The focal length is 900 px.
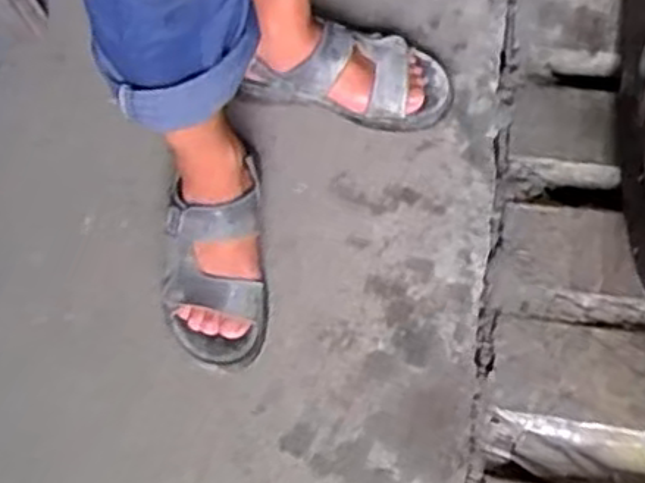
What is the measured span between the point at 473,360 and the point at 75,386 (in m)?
0.406

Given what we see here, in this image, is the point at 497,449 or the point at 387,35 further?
the point at 387,35

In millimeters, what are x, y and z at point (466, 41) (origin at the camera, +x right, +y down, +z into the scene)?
(171, -238, 1070)

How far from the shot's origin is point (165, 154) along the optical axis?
3.449 feet

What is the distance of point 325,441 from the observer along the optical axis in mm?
880

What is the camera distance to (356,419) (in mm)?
886

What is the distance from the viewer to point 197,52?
705 mm

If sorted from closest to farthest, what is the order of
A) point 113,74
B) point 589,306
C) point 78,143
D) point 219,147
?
1. point 113,74
2. point 219,147
3. point 589,306
4. point 78,143

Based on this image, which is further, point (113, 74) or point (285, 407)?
point (285, 407)

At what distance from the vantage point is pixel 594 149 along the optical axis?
40.08 inches

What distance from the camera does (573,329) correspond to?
3.051ft

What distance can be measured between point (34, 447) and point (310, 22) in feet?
1.689

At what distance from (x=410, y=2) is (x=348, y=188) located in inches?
10.25

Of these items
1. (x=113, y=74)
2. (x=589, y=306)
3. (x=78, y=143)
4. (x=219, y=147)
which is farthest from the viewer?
(x=78, y=143)

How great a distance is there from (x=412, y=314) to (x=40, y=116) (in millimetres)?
527

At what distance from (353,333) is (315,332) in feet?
0.128

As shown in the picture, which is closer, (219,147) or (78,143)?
(219,147)

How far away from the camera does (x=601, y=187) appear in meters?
1.037

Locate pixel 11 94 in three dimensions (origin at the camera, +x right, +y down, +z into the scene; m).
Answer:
(-0.390, -0.184, 1.116)

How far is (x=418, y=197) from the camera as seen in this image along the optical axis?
3.196 ft

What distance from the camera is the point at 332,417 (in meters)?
0.889

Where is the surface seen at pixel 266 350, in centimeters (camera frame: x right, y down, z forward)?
(-5.6, 11.0, 91.1)

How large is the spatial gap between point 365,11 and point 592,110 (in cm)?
28.7
